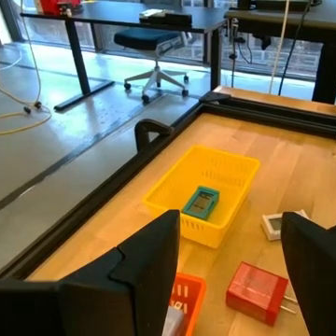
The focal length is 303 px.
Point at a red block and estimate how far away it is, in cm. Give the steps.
Pixel: (256, 289)
Opposite edges: (230, 283), (281, 303)
Size in the image = √((281 − 230)² + (303 − 283)²) = 55 px
True size ≈ 5.4 cm
Distance = focal length × true size / size in the image = 303 × 5.4 / 55 = 29.7 cm
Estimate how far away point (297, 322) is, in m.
0.314
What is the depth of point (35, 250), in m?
0.372
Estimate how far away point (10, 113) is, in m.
2.604
